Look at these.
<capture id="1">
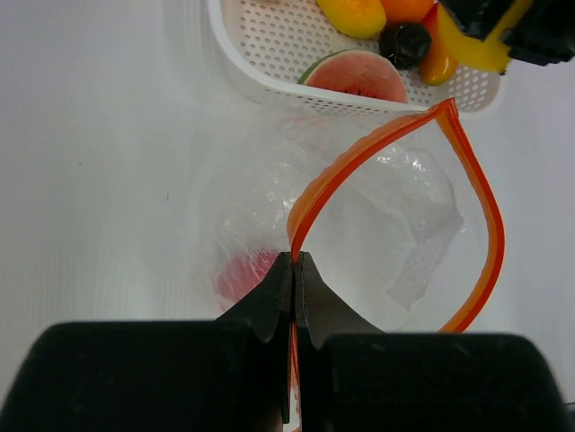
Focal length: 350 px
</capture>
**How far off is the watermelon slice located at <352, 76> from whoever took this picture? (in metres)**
0.408 m

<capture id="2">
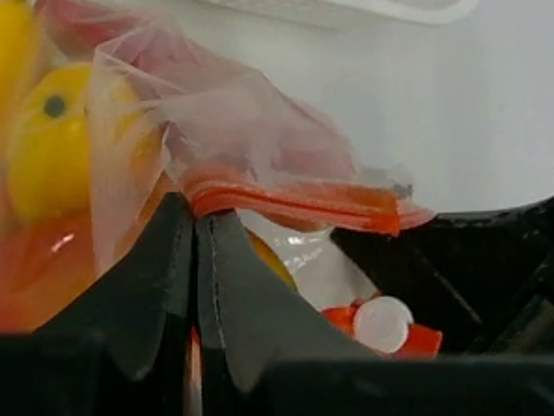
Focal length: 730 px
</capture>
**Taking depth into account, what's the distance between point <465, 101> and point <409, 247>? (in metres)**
0.276 m

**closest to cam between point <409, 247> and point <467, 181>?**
point <409, 247>

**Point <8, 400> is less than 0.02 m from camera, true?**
nope

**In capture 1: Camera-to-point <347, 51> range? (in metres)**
0.393 m

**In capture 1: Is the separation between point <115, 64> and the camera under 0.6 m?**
yep

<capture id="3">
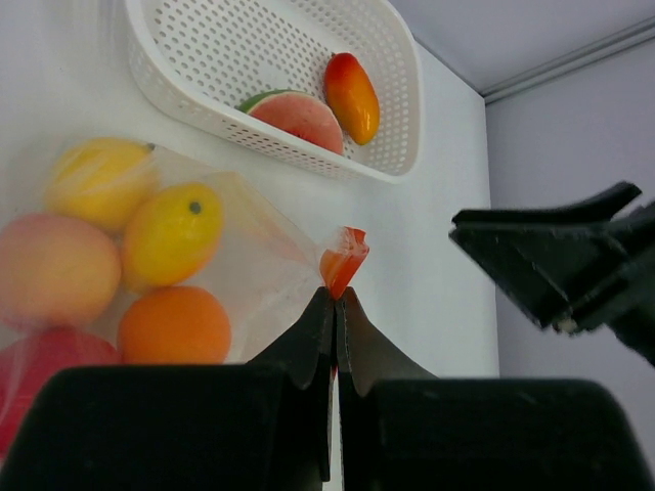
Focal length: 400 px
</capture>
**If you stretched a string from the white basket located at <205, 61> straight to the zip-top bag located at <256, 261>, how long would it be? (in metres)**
0.208 m

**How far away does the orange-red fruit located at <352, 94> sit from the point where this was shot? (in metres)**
0.480 m

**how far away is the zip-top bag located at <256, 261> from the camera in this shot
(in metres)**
0.401 m

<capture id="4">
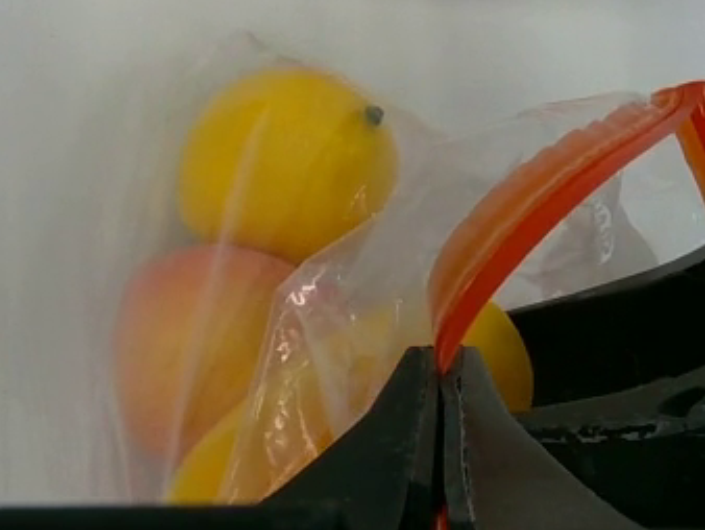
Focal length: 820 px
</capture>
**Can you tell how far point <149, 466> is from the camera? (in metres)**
0.288 m

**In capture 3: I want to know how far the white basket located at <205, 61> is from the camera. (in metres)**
0.400 m

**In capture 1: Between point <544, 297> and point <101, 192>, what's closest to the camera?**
point <101, 192>

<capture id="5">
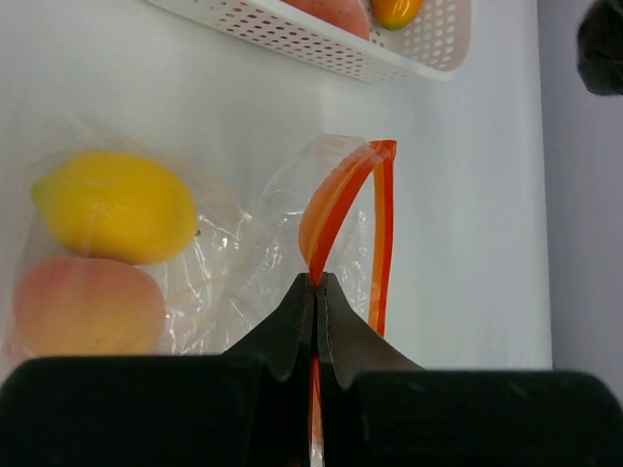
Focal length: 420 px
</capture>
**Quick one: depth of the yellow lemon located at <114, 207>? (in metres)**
0.228 m

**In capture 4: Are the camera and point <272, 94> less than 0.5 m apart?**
yep

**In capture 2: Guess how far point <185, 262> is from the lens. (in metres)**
0.108 m

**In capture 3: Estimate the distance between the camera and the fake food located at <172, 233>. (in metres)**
0.278 m

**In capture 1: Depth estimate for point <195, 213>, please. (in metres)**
0.364 m

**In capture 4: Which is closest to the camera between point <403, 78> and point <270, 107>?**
point <270, 107>

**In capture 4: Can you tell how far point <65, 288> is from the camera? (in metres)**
0.292 m

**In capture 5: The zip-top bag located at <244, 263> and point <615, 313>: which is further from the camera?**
point <615, 313>

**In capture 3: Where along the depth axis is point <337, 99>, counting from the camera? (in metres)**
0.485 m

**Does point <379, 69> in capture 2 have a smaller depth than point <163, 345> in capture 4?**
nope

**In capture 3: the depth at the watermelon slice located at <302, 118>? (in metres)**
0.434 m

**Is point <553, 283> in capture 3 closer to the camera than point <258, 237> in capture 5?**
yep

